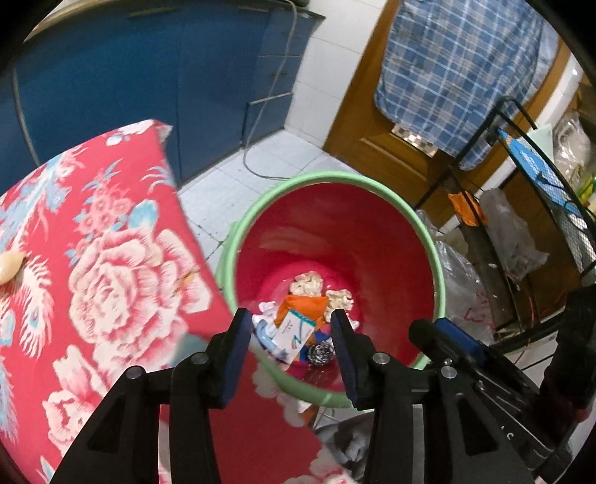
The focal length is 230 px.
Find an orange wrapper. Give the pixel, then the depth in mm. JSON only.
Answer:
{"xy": [304, 303], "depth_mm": 375}

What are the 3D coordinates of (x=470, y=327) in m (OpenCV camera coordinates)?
(0.425, 0.173, 0.411)

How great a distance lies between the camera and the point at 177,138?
66.2 cm

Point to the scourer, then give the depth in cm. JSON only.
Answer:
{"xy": [321, 352], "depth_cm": 36.2}

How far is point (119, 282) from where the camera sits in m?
0.131

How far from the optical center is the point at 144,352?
11.5 centimetres

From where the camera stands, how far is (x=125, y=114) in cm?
40.9

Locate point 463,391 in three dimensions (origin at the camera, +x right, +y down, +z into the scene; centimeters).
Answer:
(5.8, 4.6, 5.1)

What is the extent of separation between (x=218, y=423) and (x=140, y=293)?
0.100m

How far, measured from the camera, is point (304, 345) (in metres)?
0.370

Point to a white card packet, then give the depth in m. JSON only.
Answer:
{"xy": [294, 329], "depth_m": 0.347}

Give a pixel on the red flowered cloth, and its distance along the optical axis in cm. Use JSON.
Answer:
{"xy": [111, 260], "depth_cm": 13.7}

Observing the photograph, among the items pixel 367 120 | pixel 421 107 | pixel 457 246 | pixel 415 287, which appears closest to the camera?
pixel 415 287

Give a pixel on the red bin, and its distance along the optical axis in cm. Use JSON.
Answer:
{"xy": [372, 238], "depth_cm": 32.5}

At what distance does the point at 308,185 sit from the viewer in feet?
0.844

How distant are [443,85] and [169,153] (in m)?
1.189

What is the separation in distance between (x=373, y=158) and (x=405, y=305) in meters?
1.113

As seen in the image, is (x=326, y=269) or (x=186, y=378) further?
(x=326, y=269)

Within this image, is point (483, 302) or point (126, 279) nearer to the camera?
point (126, 279)

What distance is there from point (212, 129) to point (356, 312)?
0.846m

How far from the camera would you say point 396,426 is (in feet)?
0.146

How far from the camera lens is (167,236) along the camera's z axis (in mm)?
159
